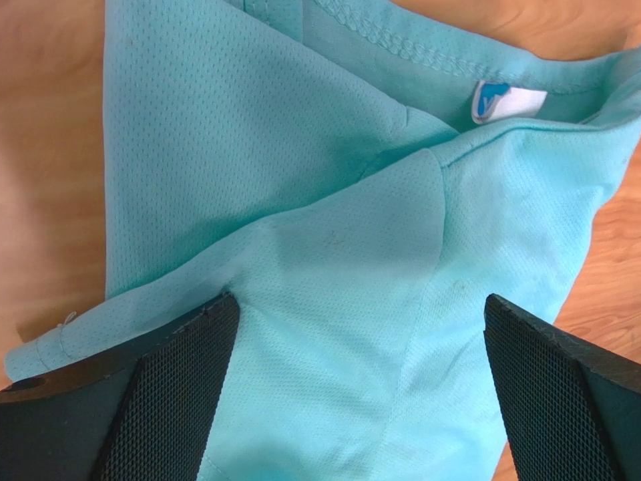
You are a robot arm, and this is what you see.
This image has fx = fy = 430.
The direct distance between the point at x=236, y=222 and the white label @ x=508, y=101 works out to 10.4 cm.
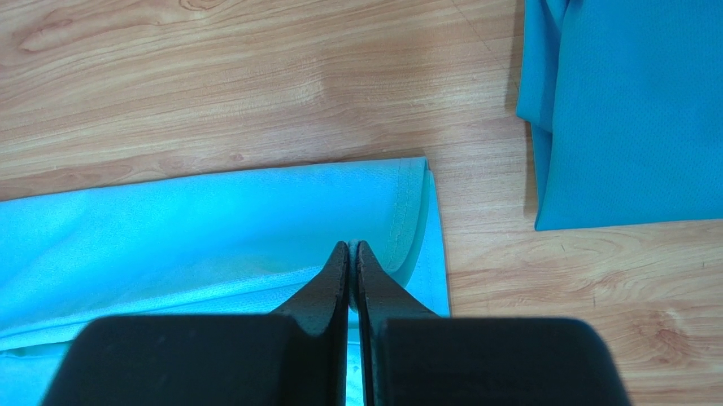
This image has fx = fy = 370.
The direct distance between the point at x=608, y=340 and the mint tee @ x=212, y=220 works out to 26.6 cm.
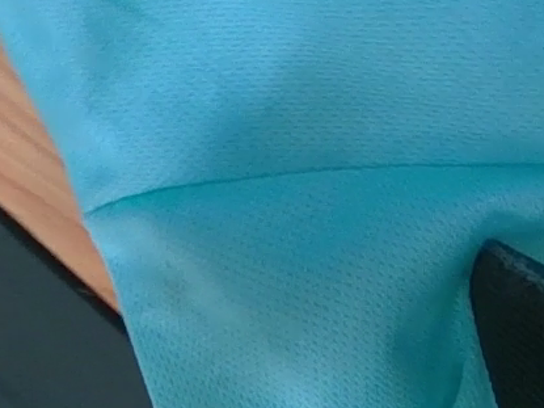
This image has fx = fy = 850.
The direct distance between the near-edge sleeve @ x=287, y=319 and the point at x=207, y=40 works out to 5.4 cm.
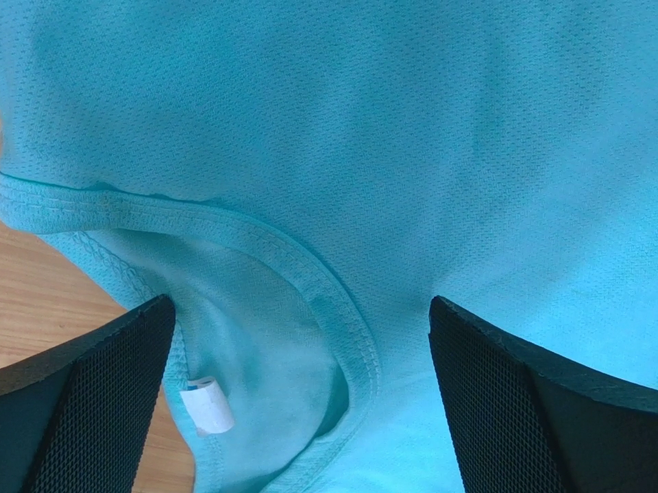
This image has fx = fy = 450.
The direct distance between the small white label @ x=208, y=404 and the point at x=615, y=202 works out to 15.7 cm.
